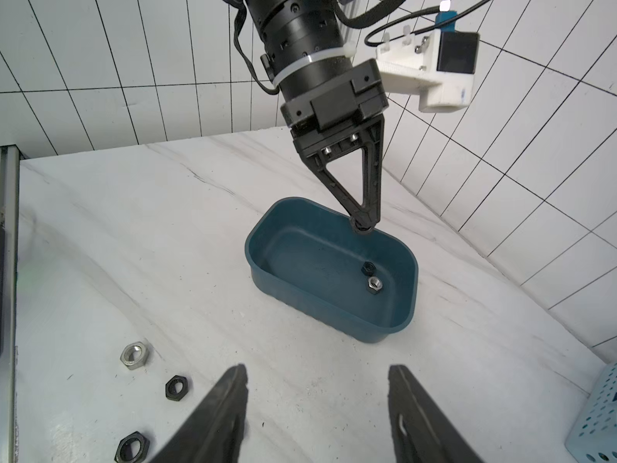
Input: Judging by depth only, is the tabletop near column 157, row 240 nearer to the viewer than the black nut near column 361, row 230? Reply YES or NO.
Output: NO
